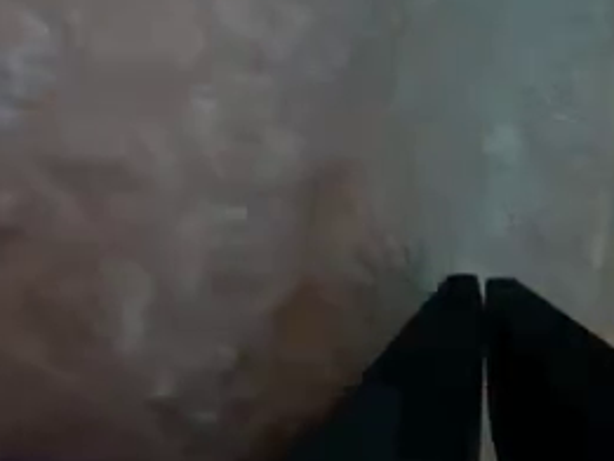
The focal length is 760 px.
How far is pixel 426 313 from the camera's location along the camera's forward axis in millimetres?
90

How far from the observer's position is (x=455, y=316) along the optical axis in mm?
89

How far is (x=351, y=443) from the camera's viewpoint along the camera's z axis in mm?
62

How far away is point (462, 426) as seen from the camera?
65 mm
